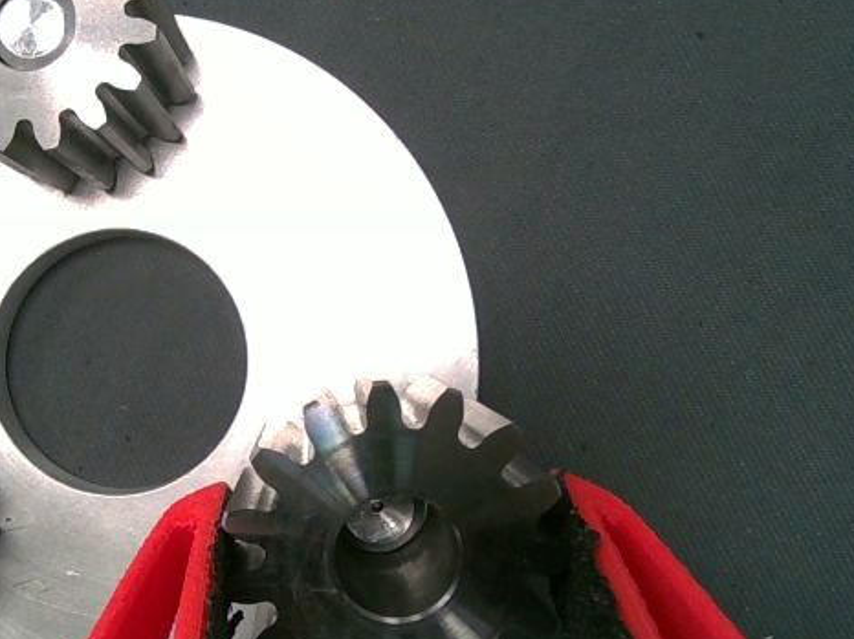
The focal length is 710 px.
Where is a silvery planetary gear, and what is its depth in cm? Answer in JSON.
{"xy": [387, 519], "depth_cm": 9.4}
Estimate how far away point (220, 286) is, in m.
0.139
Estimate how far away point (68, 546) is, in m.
0.132
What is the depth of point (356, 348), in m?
0.132
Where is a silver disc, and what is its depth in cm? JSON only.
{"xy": [290, 189], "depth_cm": 13.4}
